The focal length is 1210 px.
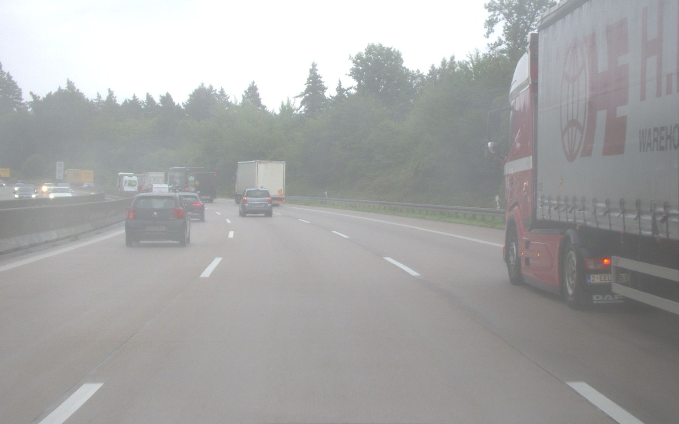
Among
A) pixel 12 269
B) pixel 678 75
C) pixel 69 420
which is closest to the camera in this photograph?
pixel 69 420

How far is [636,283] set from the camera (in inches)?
551

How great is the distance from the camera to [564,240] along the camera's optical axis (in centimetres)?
1424

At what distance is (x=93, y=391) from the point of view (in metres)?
9.12

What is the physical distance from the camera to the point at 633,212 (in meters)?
12.7

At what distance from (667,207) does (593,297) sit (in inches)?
114

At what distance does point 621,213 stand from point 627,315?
1195 mm

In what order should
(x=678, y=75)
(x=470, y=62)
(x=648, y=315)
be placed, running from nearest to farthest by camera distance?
(x=678, y=75) → (x=648, y=315) → (x=470, y=62)

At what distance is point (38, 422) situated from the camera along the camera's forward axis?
26.0ft

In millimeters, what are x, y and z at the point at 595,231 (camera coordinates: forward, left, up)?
(15877, -3378, -314)

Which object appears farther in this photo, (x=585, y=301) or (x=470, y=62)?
(x=470, y=62)

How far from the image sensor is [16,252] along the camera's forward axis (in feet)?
91.5

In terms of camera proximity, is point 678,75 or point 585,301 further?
point 585,301

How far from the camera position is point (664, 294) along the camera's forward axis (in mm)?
13951

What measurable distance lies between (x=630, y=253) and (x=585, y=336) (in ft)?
3.60

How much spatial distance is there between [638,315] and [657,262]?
2.14 ft

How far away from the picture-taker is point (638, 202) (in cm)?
1237

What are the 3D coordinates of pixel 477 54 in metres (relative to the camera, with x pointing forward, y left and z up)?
(76.02, -8.81, 9.54)

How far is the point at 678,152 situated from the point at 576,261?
4464mm

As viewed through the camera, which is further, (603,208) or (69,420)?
(603,208)

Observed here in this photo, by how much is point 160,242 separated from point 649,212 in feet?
65.7

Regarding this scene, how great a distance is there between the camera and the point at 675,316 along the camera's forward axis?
1393 cm

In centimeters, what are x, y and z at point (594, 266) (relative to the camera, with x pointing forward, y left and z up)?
(1429, -303, -69)
